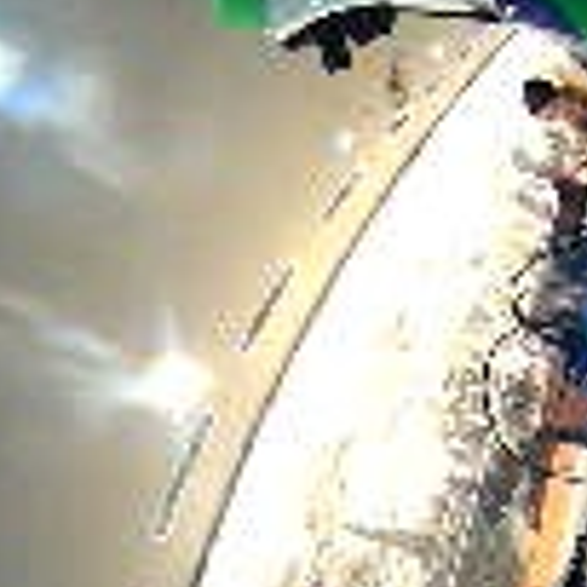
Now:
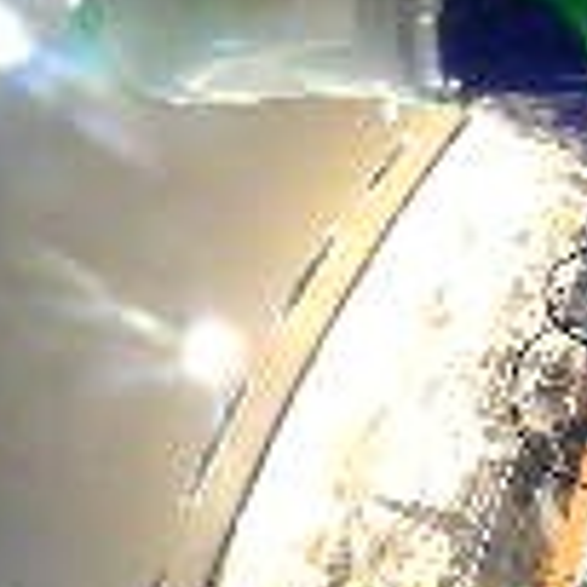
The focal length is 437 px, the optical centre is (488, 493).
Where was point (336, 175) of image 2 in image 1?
[290, 213]
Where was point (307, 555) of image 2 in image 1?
out of view
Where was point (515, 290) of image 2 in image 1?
[473, 313]
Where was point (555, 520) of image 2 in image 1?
[526, 533]
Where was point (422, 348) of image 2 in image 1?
[385, 375]
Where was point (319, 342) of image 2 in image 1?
[279, 378]
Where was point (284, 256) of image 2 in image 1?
[239, 299]
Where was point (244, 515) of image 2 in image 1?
[214, 552]
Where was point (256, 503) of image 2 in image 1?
[225, 539]
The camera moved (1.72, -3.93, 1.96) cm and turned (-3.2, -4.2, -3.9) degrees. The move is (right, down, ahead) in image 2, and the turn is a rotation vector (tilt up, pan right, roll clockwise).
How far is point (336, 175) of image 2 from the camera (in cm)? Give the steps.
Match in image 1: (290, 213)
Lens distortion: too large to triangulate
Depth by eye ≈ 321.1 cm
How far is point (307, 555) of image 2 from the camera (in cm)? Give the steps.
Match in image 1: out of view, so can't triangulate
Depth by eye ≈ 360.5 cm
